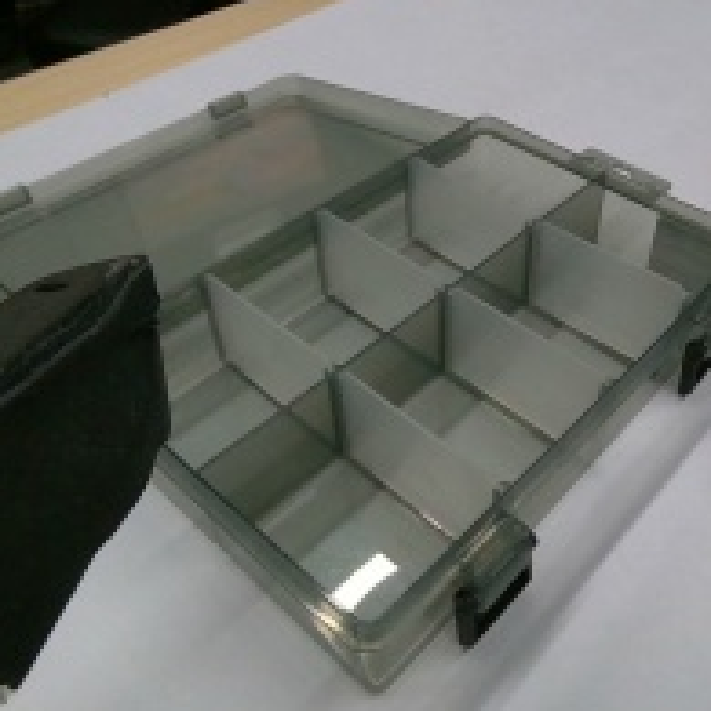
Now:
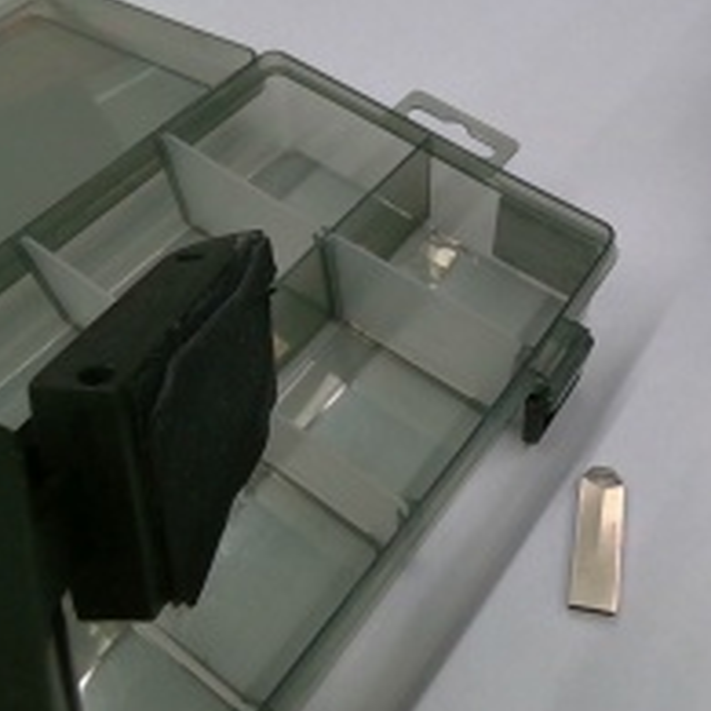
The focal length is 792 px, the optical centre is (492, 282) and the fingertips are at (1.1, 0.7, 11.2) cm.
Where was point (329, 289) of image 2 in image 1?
[527, 275]
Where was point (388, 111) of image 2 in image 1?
[572, 155]
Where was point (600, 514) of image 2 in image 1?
out of view
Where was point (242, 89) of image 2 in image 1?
[453, 146]
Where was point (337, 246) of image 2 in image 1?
[542, 229]
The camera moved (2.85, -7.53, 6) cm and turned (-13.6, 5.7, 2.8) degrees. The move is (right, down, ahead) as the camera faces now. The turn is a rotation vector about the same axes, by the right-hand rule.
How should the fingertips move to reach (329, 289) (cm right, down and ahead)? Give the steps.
Same point in image 1: (527, 275)
Lens distortion: small
With the camera's turn undone = (527, 275) rotated by (13.6, -5.7, -2.8) degrees = (443, 83)
Parallax in y = 83 - 289 = -206 px
Pixels from centre = 83 - 282 = -199 px
Depth = (focal length · move down - pixels from centre · move ahead) / parallax = (792 · (-7.53) - (-199) · 6) / (-206) = (-5963.76 - (-1194)) / (-206) = -4769.76 / (-206) = 23.2 cm
Right of the camera = (x - centre x) · depth / focal length = (329 - 492) · 23.2 / 792 = -4.8 cm
Down from the camera = (y - centre y) · depth / focal length = (289 - 282) · 23.2 / 792 = 0.2 cm
Offset = (right, down, depth) - fingertips = (-4.8, 0.2, 23.2) - (1.1, 0.7, 11.2) = (-5.9, -0.5, 12.0) cm
Between the fingers? no
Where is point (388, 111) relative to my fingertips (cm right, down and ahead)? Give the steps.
Same point in image 1: (572, 155)
Lens distortion: small
With the camera's turn undone = (572, 155) rotated by (13.6, -5.7, -2.8) degrees = (484, -51)
Parallax in y = -51 - 111 = -162 px
Pixels from centre = -51 - 282 = -333 px
Depth = (focal length · move down - pixels from centre · move ahead) / parallax = (792 · (-7.53) - (-333) · 6) / (-162) = (-5963.76 - (-1998)) / (-162) = -3965.76 / (-162) = 24.5 cm
Right of the camera = (x - centre x) · depth / focal length = (388 - 492) · 24.5 / 792 = -3.2 cm
Down from the camera = (y - centre y) · depth / focal length = (111 - 282) · 24.5 / 792 = -5.3 cm
Offset = (right, down, depth) - fingertips = (-3.2, -5.3, 24.5) - (1.1, 0.7, 11.2) = (-4.3, -6.0, 13.3) cm
Between the fingers? no
